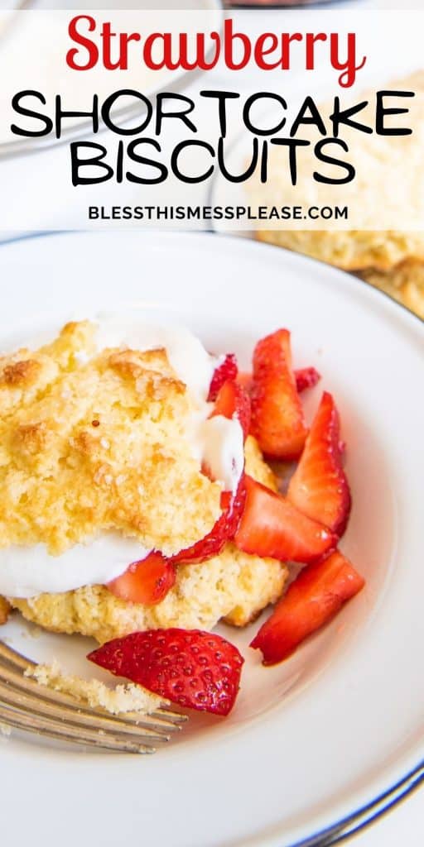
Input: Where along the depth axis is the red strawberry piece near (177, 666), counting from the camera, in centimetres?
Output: Approximately 31.7 centimetres.
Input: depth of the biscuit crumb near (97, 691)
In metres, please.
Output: Approximately 0.321 metres.
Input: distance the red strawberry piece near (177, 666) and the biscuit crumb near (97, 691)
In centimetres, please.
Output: Approximately 2.1 centimetres.
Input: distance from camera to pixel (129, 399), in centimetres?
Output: Approximately 33.8 centimetres.
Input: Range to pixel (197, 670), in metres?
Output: Approximately 0.317 metres.
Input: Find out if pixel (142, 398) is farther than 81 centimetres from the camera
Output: No.
